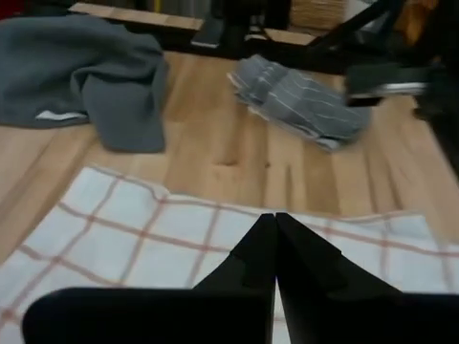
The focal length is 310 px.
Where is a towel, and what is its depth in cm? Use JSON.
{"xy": [293, 100], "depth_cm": 46.2}
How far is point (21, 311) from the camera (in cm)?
27.3
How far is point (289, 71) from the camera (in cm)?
50.0
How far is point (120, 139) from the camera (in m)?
0.42
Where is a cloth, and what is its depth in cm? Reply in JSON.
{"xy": [69, 72], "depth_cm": 44.9}
